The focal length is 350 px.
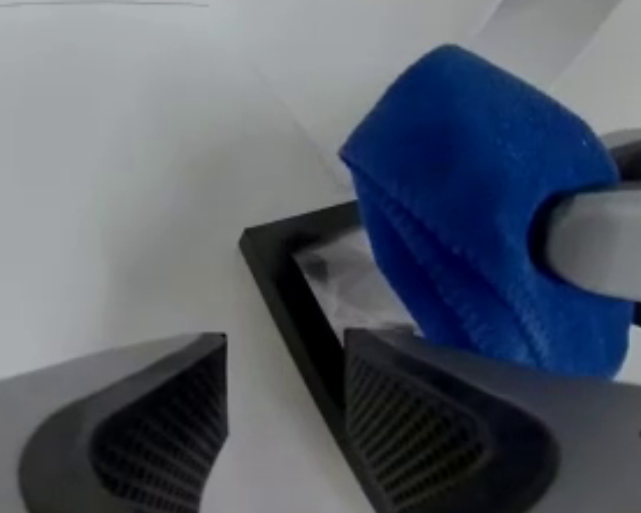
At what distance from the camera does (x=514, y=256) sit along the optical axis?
89 mm

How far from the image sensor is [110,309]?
4.81 inches

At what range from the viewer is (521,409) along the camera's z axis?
0.213ft

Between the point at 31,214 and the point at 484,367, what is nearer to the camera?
the point at 484,367

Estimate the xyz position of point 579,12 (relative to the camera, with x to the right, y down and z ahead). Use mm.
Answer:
(249, -203, 233)

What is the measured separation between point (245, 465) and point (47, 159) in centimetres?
15.4

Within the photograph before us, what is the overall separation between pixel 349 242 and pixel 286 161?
2.43 inches

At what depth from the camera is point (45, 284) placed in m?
0.114

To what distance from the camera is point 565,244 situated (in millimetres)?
85

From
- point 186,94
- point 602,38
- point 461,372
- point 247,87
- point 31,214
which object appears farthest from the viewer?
point 602,38

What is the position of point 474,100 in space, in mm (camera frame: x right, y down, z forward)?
(44, -40, 86)

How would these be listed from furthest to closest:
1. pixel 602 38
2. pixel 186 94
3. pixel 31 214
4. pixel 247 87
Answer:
pixel 602 38 > pixel 247 87 > pixel 186 94 > pixel 31 214

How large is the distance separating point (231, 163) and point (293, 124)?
58 mm

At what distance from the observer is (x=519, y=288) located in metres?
0.093

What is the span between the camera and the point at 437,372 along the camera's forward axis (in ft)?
0.287

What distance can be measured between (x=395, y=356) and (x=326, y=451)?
0.202 feet

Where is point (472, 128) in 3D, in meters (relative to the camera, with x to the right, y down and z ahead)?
(0.041, -0.032, 0.085)

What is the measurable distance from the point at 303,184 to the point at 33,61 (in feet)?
0.599

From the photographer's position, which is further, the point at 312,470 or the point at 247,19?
the point at 247,19

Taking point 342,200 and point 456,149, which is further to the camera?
point 342,200

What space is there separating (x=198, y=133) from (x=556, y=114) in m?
0.167

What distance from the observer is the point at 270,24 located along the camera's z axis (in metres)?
0.197

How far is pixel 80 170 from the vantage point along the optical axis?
0.138m
